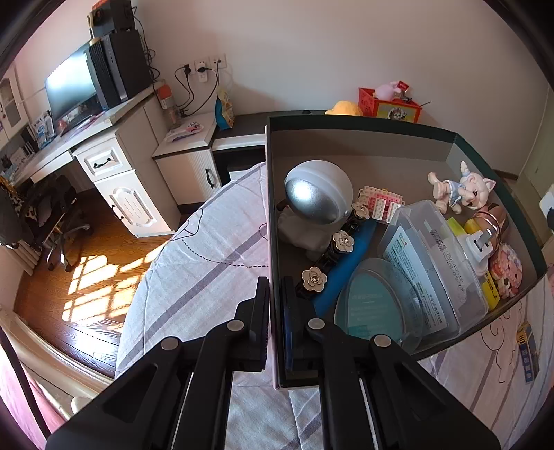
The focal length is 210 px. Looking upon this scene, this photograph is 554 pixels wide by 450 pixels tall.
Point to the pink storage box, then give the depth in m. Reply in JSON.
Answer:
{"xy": [364, 133], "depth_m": 0.221}

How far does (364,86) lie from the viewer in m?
0.959

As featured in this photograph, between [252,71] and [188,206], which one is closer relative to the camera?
[252,71]

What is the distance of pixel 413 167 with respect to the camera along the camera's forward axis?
0.231 meters

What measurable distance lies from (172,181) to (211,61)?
68.7cm

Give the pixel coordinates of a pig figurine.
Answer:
(464, 190)

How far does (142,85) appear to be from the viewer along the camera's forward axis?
734mm

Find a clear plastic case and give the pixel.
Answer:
(436, 267)

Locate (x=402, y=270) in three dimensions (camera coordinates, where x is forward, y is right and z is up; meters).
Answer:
(0.117, 0.084, -0.028)

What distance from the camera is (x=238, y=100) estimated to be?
1.039 metres

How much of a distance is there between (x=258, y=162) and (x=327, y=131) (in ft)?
2.575

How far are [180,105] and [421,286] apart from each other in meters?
1.324

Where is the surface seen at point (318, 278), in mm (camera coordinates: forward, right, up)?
(122, 27, -30)

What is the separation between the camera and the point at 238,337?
72mm

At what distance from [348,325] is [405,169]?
8.57 inches

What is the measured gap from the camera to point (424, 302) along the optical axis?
0.097 m

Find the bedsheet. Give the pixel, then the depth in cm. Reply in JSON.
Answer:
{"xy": [208, 249], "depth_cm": 17.7}

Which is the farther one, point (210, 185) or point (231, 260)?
point (210, 185)

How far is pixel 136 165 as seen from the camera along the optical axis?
2.486 feet

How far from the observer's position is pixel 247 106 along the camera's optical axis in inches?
42.30

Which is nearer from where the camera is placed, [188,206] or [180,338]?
[180,338]
